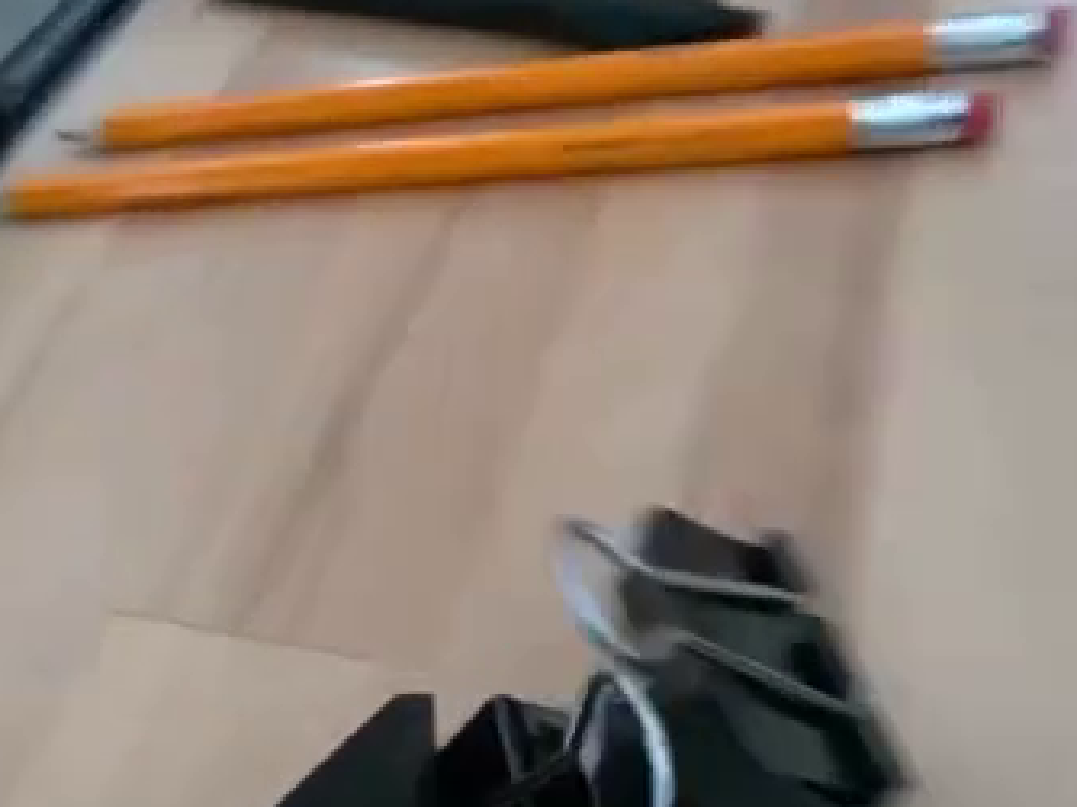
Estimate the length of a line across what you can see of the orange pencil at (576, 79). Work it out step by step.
Physical span: about 17.6 cm
Edges: (102, 124), (1063, 34)
Span in pixels = sqrt((1063 - 102)^2 + (124 - 34)^2) = 965 px
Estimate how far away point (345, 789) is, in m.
0.081
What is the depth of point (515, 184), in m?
0.179
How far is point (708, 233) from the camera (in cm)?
16.1
